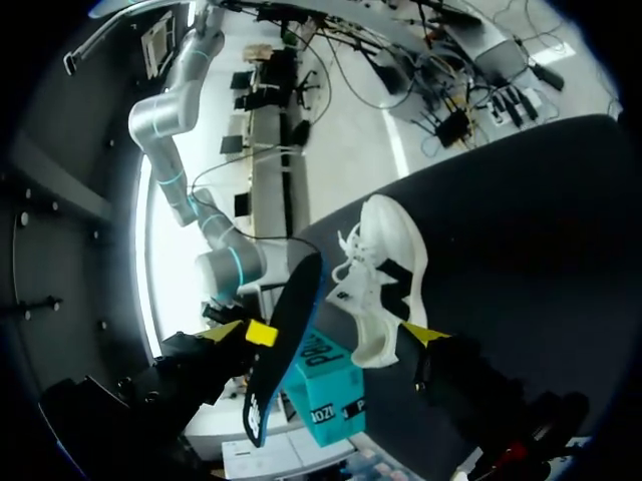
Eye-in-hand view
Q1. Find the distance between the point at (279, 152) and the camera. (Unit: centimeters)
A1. Around 318.9 centimeters.

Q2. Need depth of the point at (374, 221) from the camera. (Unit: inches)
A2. Around 13.0 inches.

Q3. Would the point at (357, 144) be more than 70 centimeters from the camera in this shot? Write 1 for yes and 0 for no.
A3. 1

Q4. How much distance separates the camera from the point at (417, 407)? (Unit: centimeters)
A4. Around 30.1 centimeters.

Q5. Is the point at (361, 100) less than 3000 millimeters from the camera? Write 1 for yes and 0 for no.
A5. 1

